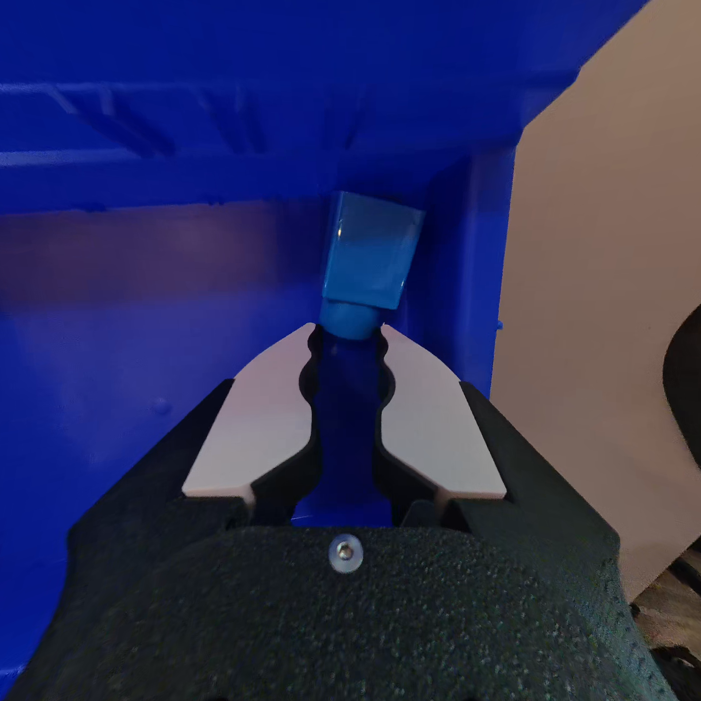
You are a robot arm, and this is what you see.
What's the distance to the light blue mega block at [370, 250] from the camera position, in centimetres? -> About 11.4 centimetres.
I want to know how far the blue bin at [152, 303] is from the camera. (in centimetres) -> The camera is 13.4 centimetres from the blue bin at [152, 303].
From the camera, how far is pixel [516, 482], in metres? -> Its depth is about 0.065 metres.
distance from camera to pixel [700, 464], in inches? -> It's roughly 8.7 inches from the lens.
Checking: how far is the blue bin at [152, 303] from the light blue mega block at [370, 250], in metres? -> Roughly 0.101 metres.
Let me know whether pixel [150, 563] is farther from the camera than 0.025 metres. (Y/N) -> Y
